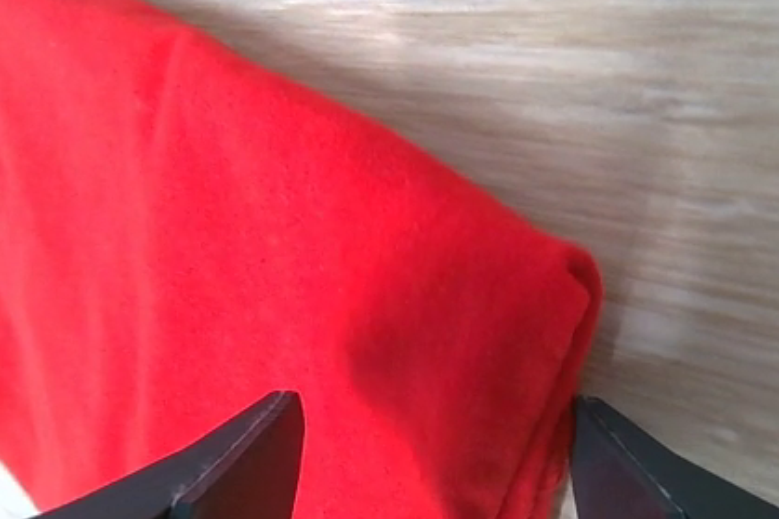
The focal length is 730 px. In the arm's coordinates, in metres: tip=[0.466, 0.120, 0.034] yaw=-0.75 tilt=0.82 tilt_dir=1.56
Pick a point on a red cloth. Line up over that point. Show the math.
Red cloth: pixel (196, 237)
Spot straight below the gripper: (431, 412)
Gap right in the image: about -0.067 m
Gap up in the image: about 0.029 m
Image right, in the arm's axes = (cos(yaw), sin(yaw)) = (cos(-0.75), sin(-0.75)) = (0.732, -0.682)
Image up, in the arm's axes = (-sin(yaw), cos(yaw)) = (0.682, 0.732)
Move = gap right * image right + gap up * image up = -0.067 * (0.732, -0.682) + 0.029 * (0.682, 0.732) = (-0.029, 0.067) m
Goal = tip + move = (0.466, 0.120) + (-0.029, 0.067) = (0.437, 0.187) m
Length of the move = sqrt((-0.029)^2 + 0.067^2) = 0.073 m
Already lined up (within 0.02 m)? 0.073 >= 0.02, so no
